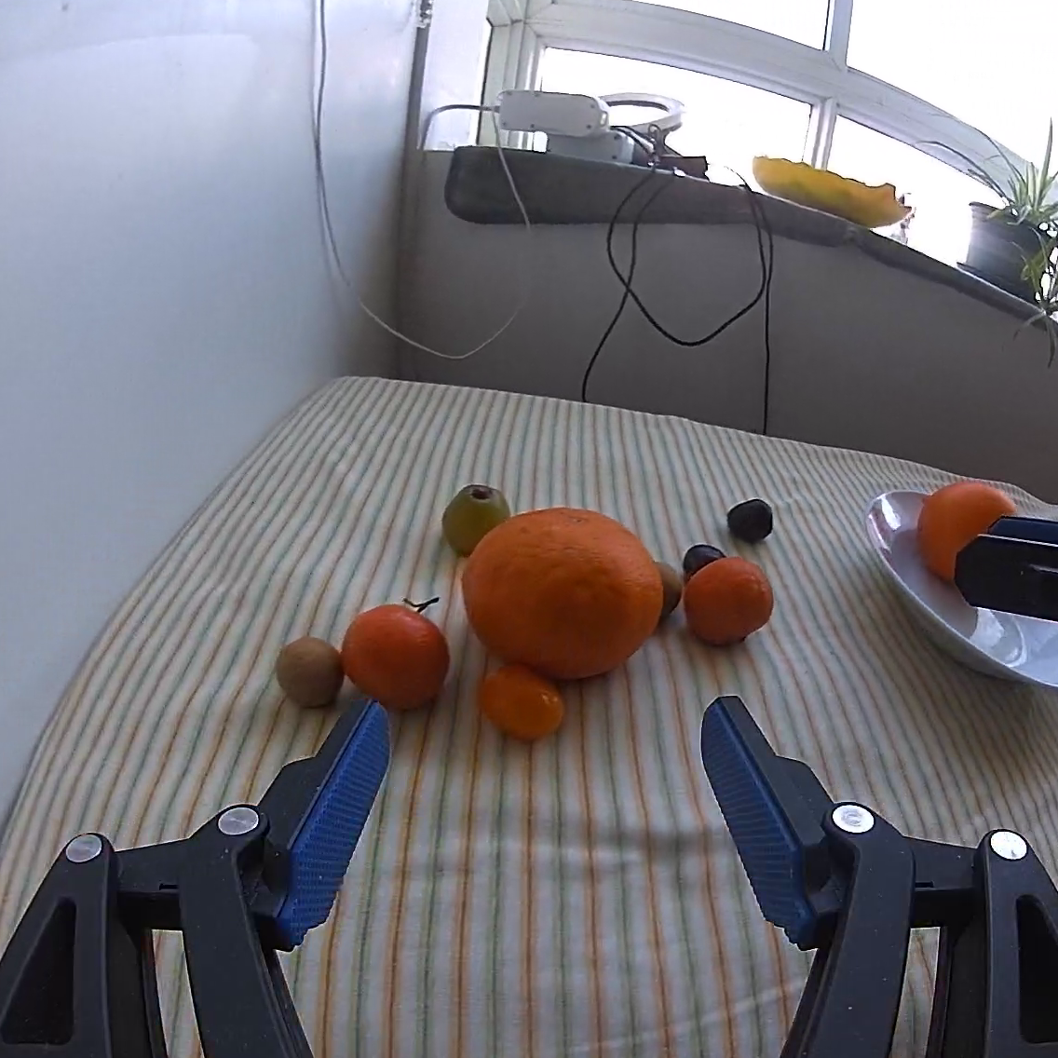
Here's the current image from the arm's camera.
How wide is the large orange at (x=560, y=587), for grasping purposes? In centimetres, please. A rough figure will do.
approximately 7 cm

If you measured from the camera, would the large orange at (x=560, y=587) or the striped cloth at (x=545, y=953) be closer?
the striped cloth

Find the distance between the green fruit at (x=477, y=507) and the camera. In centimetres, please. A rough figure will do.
approximately 26 cm

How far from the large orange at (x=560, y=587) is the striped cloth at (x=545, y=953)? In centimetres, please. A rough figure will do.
approximately 11 cm

